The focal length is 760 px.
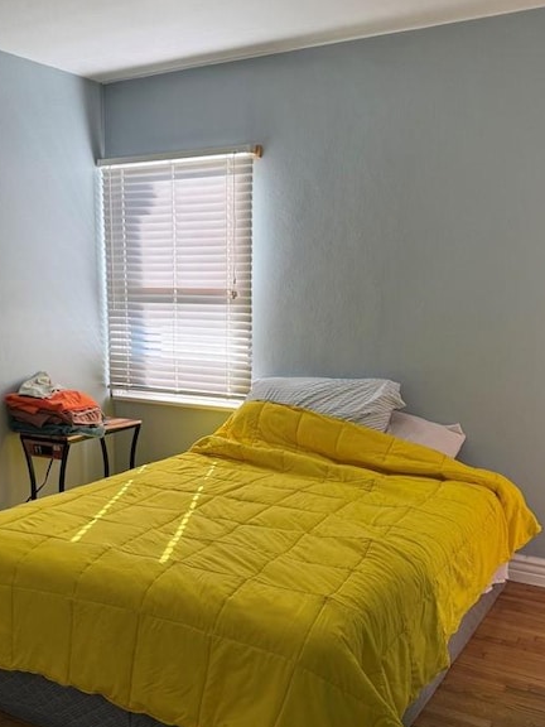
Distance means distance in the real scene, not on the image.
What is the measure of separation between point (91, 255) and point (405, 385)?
2051 millimetres

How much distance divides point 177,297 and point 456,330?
164 centimetres

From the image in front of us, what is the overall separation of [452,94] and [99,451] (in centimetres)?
275

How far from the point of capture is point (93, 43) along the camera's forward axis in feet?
12.4

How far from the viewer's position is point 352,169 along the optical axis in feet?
12.5

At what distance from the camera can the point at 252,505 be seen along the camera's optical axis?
9.21 ft

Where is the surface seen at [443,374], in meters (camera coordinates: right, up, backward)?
(0.81, -0.05, -3.63)

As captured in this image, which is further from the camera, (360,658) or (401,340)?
(401,340)

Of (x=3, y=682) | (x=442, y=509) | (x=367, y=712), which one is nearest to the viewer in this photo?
(x=367, y=712)

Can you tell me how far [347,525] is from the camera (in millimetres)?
2575

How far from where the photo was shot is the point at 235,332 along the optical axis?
4.23 m

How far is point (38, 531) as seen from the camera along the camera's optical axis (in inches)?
96.1

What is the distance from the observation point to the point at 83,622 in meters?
2.08

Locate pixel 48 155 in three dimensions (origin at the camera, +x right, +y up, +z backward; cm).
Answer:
(-123, 113, -422)

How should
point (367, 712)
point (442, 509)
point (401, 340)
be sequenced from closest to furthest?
1. point (367, 712)
2. point (442, 509)
3. point (401, 340)

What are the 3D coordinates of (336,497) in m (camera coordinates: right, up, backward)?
(0.25, -0.52, -2.92)

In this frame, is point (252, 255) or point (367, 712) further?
point (252, 255)

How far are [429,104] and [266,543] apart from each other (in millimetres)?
2269

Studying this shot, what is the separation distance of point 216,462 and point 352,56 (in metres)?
2.05

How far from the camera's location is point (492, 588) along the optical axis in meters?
3.18

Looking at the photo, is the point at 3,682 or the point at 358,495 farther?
the point at 358,495

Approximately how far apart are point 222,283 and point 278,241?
411 millimetres

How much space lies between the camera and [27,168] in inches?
161
